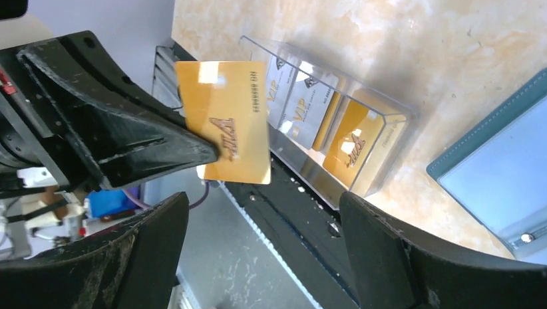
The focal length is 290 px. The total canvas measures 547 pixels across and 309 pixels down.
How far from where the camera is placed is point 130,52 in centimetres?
63.6

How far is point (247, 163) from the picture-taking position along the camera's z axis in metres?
0.192

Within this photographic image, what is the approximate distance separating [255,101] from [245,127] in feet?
0.063

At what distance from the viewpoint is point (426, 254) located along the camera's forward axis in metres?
0.072

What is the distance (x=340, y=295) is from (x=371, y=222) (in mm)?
277

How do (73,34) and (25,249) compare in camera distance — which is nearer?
(73,34)

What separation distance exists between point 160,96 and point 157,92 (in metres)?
0.021

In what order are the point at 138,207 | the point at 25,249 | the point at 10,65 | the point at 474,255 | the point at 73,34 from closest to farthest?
the point at 474,255 < the point at 10,65 < the point at 73,34 < the point at 25,249 < the point at 138,207

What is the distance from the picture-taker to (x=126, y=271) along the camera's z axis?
81mm

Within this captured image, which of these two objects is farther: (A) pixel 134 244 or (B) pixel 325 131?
(B) pixel 325 131

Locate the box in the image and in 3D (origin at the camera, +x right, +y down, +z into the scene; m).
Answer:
[388, 122], at (0.096, -0.027, 0.240)

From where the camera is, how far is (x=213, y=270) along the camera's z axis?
0.577 m

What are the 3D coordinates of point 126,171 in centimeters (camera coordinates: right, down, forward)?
(-10.4, 1.2, 20.3)

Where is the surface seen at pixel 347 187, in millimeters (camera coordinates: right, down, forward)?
(80, 36, 310)

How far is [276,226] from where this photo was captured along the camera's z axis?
408 mm

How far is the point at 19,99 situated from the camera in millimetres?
162

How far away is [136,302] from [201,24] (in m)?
0.498

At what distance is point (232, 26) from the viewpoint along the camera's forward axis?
433mm
